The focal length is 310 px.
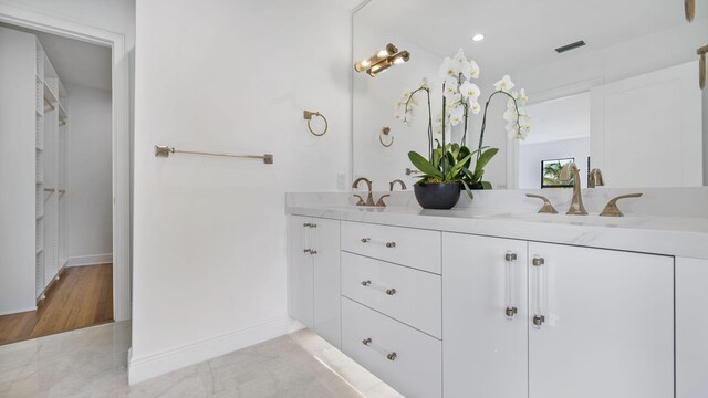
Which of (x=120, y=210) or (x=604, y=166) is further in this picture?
(x=120, y=210)

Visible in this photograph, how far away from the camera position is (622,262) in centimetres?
69

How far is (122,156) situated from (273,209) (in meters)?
1.26

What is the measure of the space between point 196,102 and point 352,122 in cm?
105

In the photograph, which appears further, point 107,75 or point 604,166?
point 107,75

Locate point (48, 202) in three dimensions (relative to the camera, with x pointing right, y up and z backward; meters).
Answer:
(-3.09, -0.04, -3.08)

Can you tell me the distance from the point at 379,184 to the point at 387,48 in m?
0.90

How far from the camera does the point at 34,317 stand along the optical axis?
7.44 ft

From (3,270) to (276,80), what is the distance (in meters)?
2.55

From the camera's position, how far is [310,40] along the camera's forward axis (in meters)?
2.12

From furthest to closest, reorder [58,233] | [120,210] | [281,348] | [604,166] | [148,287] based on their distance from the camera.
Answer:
[58,233]
[120,210]
[281,348]
[148,287]
[604,166]

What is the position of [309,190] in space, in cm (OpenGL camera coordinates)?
(-31, 6, -210)

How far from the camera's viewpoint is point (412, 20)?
1.92 m

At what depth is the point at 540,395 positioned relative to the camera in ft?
2.67

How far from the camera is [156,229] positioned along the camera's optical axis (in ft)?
5.19

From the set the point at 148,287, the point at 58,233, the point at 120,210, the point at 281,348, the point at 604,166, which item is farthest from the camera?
the point at 58,233

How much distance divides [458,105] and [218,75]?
135 centimetres

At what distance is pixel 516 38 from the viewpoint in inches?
54.9

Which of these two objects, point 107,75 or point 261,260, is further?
point 107,75

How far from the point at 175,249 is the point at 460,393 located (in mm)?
1497

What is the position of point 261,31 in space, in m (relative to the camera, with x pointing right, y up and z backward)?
(-0.58, 1.05, -1.92)

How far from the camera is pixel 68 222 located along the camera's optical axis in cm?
383

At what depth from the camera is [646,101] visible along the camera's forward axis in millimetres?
1052
